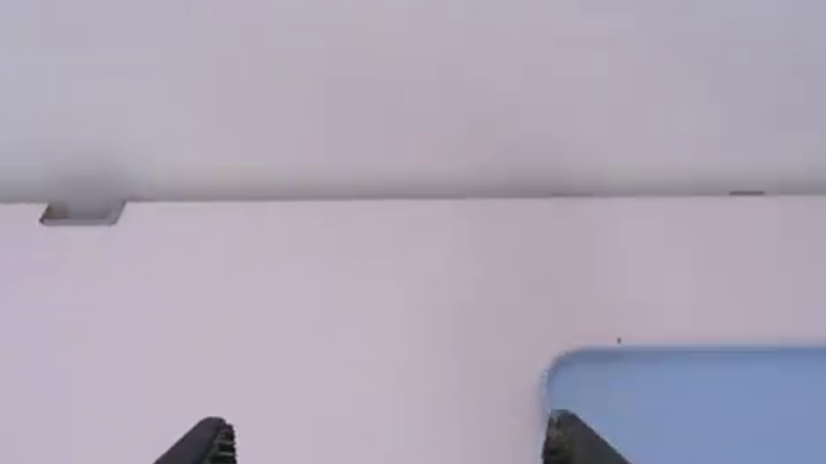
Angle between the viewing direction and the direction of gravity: 50 deg
